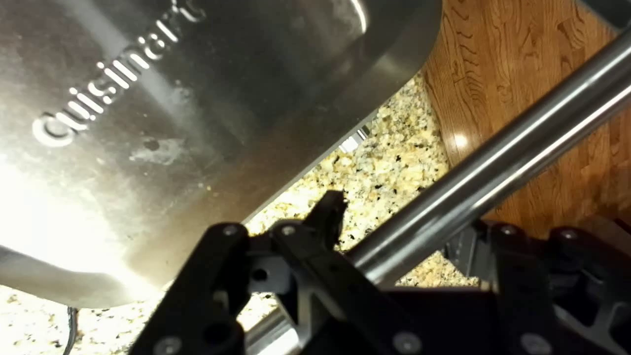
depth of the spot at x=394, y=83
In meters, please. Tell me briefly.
Roughly 0.19 meters.
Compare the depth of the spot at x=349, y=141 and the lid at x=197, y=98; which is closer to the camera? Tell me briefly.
The lid at x=197, y=98 is closest.
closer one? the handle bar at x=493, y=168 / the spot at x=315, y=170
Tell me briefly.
The handle bar at x=493, y=168 is nearer.
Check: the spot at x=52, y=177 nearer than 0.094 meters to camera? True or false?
false
